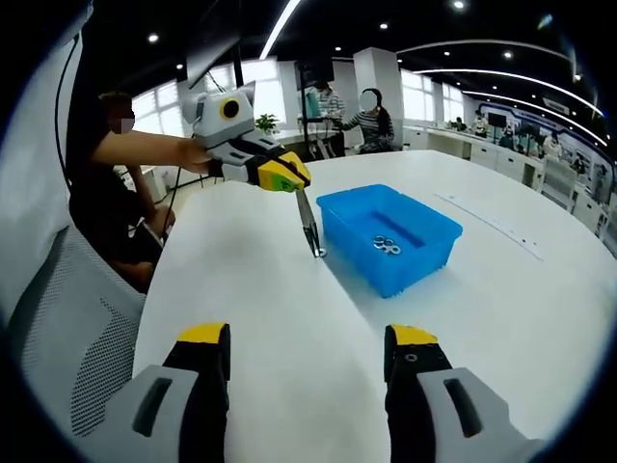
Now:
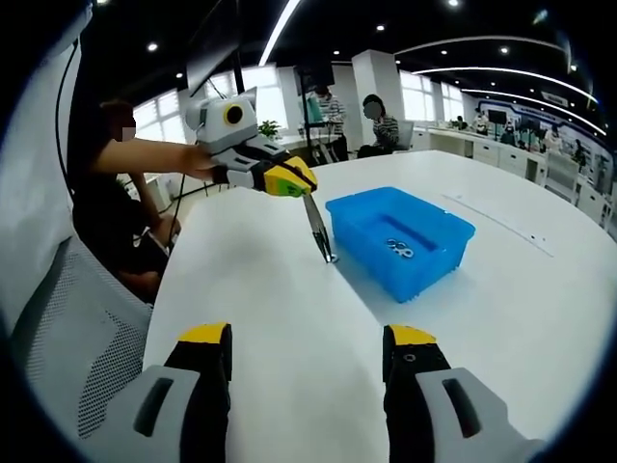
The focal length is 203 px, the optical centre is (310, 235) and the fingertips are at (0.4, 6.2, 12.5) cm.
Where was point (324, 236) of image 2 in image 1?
[314, 231]
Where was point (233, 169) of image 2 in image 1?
[228, 163]
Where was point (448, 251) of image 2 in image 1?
[435, 249]
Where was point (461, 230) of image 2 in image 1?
[448, 229]
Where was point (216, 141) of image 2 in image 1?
[212, 135]
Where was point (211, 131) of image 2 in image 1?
[207, 125]
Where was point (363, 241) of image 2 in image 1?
[352, 237]
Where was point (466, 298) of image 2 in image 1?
[453, 296]
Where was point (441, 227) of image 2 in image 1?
[429, 225]
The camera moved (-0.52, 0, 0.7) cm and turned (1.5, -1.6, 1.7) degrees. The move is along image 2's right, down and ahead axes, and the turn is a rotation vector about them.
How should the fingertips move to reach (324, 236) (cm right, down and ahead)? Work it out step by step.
Same point in image 1: (314, 231)
Lens distortion: small
Corrected for the turn = (314, 231) rotated by (-1.5, 1.6, -1.7) degrees = (320, 236)
Parallax in x = 320 - 324 = -4 px, too small to triangulate
Depth ≈ 22.7 cm
Right of the camera = (x - centre x) * depth / focal length = (324 - 310) * 22.7 / 203 = 1.6 cm
Down from the camera = (y - centre y) * depth / focal length = (236 - 235) * 22.7 / 203 = 0.1 cm
Offset = (right, down, depth) - fingertips = (1.6, 0.1, 22.7) - (0.4, 6.2, 12.5) = (1.2, -6.1, 10.2) cm
If I closed now, would that point be between the fingertips? no
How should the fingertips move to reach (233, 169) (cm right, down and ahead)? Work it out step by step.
Same point in image 1: (228, 163)
Lens distortion: small
Corrected for the turn = (228, 163) rotated by (-1.5, 1.6, -1.7) degrees = (233, 172)
Parallax in y = 172 - 169 = 3 px, too small to triangulate
Depth ≈ 20.5 cm
Right of the camera ≈ -8.4 cm
Down from the camera ≈ -7.3 cm
Offset = (right, down, depth) - fingertips = (-8.4, -7.3, 20.5) - (0.4, 6.2, 12.5) = (-8.8, -13.5, 8.0) cm
If I closed now, would that point be between the fingertips? no
